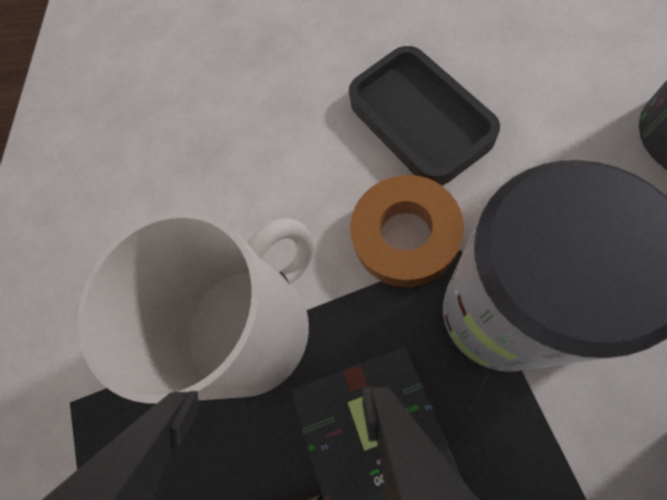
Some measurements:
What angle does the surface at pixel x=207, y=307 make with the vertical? approximately 90 degrees
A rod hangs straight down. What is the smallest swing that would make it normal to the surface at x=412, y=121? approximately 0 degrees
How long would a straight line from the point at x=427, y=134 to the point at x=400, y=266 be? approximately 100 millimeters
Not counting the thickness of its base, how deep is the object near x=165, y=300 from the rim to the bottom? approximately 93 millimeters
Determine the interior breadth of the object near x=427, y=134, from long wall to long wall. approximately 50 millimeters
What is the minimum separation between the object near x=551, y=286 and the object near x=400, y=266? approximately 6 millimeters
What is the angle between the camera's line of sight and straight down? approximately 20 degrees
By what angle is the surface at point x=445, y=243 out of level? approximately 0 degrees
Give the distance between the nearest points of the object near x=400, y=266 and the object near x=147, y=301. approximately 26 millimeters
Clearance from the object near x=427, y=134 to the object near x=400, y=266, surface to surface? approximately 5 millimeters
